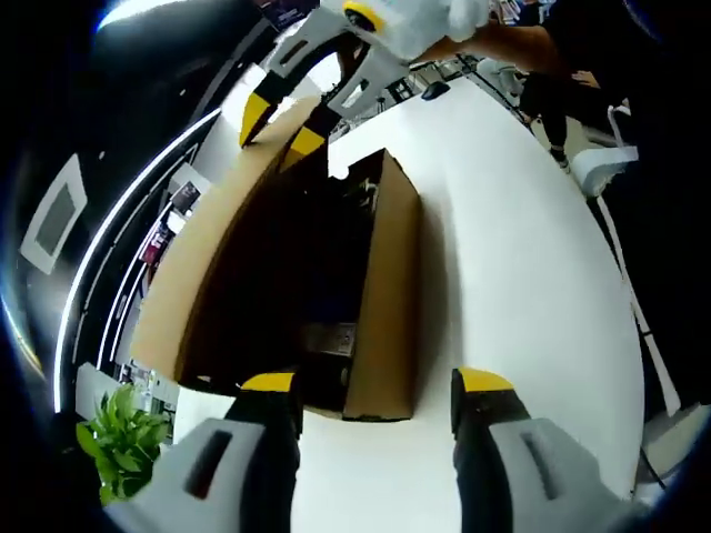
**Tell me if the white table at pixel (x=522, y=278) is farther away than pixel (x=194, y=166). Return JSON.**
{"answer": false}

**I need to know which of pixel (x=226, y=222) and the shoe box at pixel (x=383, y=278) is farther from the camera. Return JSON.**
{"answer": "shoe box at pixel (x=383, y=278)"}

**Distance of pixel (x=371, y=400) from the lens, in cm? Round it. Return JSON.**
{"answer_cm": 14}

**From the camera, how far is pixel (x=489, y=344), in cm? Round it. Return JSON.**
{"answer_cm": 17}

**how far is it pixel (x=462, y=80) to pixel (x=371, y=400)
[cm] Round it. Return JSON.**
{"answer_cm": 80}

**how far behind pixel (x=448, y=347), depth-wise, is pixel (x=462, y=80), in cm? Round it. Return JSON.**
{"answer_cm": 31}

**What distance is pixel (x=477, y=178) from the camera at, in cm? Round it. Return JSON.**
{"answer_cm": 27}

